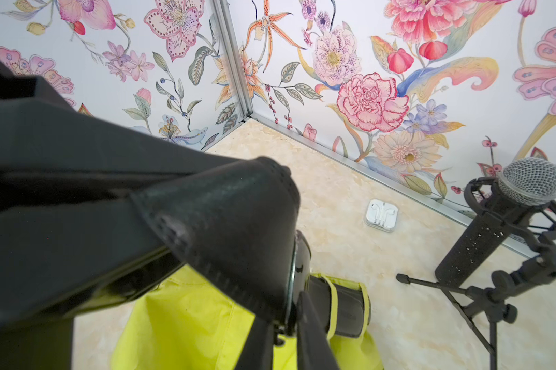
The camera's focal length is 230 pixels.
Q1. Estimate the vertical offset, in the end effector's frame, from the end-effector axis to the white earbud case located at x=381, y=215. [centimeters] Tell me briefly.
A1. The gripper should go 18.7 cm down.

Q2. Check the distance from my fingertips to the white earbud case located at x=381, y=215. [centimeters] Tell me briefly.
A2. About 43.0 cm straight-line.

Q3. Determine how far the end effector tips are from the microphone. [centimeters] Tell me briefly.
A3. The fingertips are 33.0 cm from the microphone.

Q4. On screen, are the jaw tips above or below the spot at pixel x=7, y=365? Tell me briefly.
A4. The jaw tips appear above the spot at pixel x=7, y=365 in the photo.

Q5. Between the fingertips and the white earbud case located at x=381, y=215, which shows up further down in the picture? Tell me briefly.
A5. The fingertips are further down in the picture.

